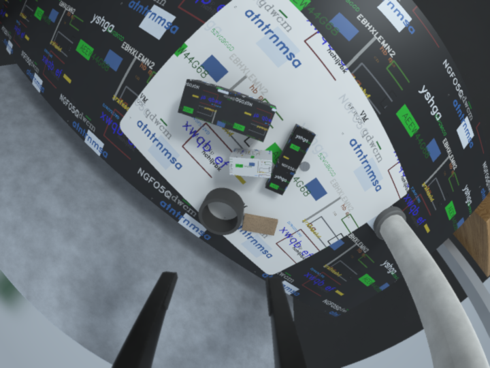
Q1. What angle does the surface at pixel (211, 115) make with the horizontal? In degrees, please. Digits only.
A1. 0

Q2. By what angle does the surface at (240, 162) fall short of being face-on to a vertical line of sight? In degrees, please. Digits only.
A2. 0

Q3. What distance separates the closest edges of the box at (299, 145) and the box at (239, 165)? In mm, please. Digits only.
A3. 6

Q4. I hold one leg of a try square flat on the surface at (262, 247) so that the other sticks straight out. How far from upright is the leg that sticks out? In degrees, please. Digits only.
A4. 0

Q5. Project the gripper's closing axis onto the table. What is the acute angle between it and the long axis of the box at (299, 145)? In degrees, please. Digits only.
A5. 69

